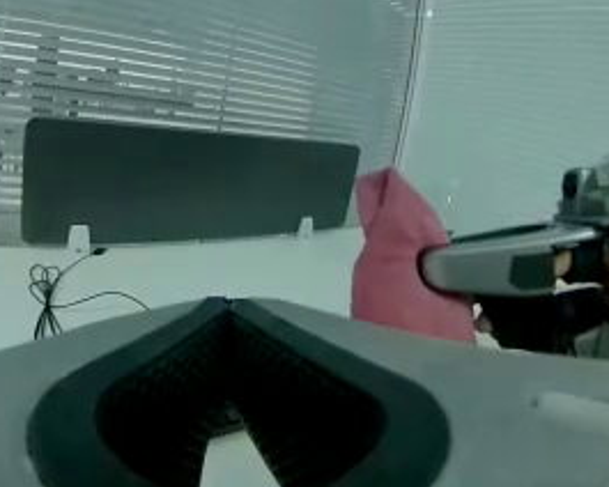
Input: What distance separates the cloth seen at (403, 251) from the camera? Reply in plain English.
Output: The depth is 228 millimetres.
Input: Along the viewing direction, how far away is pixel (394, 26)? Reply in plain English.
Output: Its depth is about 910 millimetres.
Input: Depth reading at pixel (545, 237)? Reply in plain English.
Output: Somewhere near 196 millimetres.
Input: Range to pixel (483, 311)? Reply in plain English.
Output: It's about 257 millimetres away.
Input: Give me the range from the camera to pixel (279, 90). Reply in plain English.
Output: Looks like 754 millimetres.
